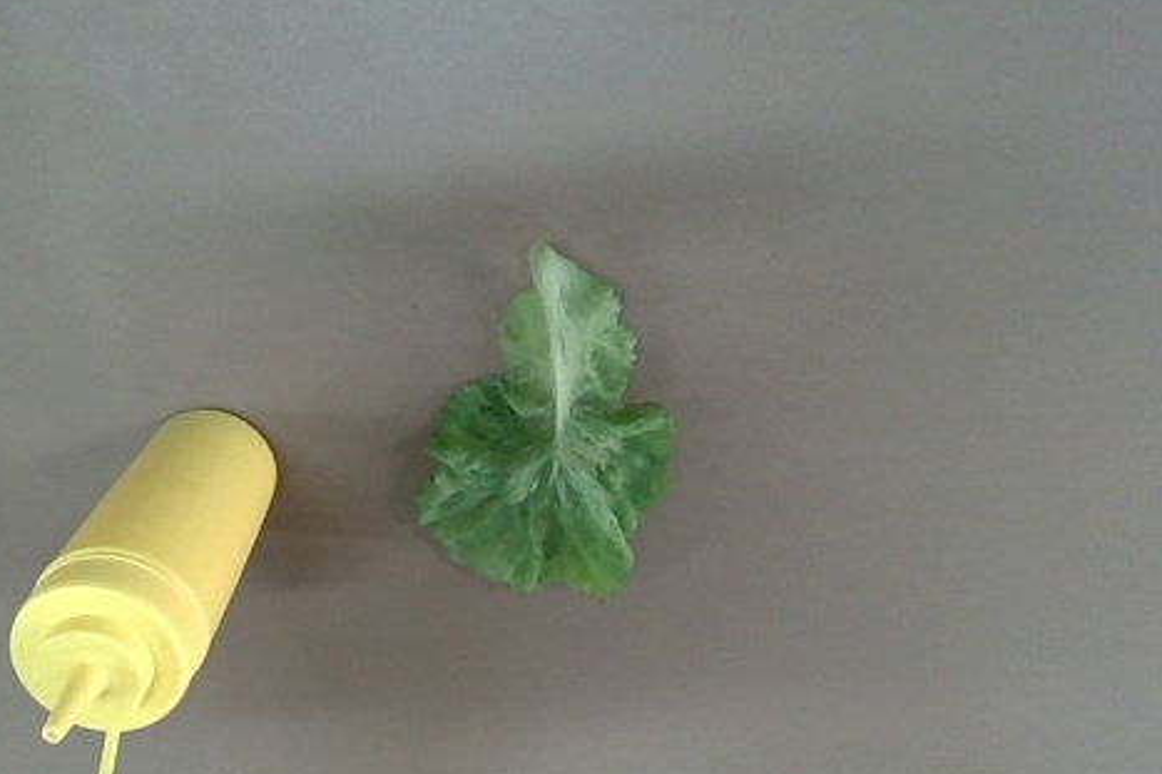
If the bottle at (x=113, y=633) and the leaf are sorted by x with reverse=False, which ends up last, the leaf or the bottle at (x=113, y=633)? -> the leaf
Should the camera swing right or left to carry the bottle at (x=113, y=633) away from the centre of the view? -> right
